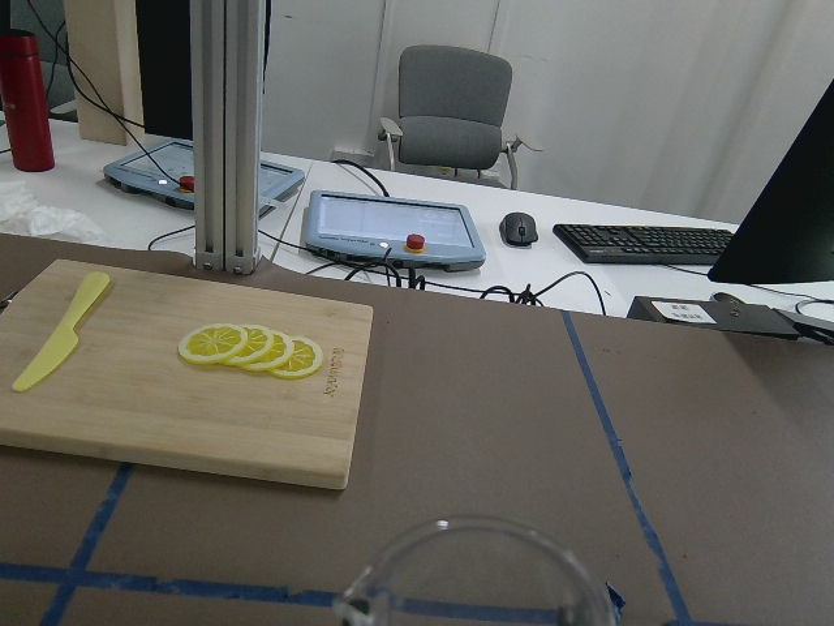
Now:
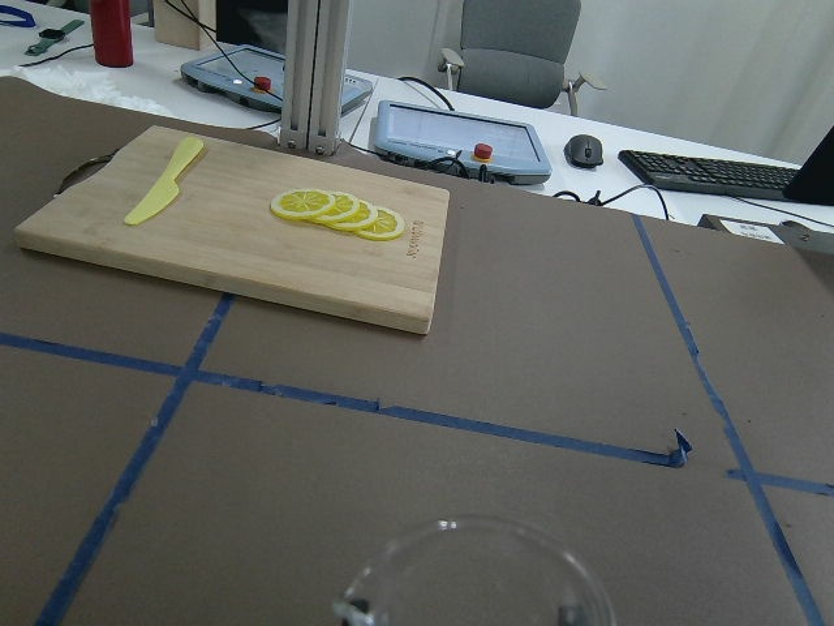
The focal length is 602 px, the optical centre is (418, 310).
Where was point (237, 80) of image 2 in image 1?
[162, 180]
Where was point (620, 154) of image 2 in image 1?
[555, 228]
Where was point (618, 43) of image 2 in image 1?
[551, 104]
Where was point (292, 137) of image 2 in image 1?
[208, 259]
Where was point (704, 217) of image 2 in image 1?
[636, 299]
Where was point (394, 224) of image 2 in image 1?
[311, 358]
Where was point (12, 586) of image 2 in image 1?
out of view
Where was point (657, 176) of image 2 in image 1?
[591, 251]
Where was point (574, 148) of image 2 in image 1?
[508, 226]
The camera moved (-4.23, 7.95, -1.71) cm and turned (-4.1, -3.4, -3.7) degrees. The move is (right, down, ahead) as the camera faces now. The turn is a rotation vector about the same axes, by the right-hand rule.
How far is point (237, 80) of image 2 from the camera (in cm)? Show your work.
Match in image 1: (162, 180)
Lens distortion: small
Without the rotation = (162, 180) rotated by (4.1, 3.4, 3.7) degrees = (209, 122)
Disparity in y = 122 - 80 = 42 px
Pixels from centre = 122 - 310 = -188 px
Depth = (focal length · move down - pixels from centre · move ahead) / disparity = (602 · 7.95 - (-188) · (-1.71)) / 42 = (4785.9 - 321.48) / 42 = 4464.42 / 42 = 106.3 cm
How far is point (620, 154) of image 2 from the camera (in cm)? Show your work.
Match in image 1: (555, 228)
Lens distortion: small
Without the rotation = (555, 228) rotated by (4.1, 3.4, 3.7) degrees = (602, 192)
Disparity in y = 192 - 154 = 38 px
Pixels from centre = 192 - 310 = -118 px
Depth = (focal length · move down - pixels from centre · move ahead) / disparity = (602 · 7.95 - (-118) · (-1.71)) / 38 = (4785.9 - 201.78) / 38 = 4584.12 / 38 = 120.6 cm
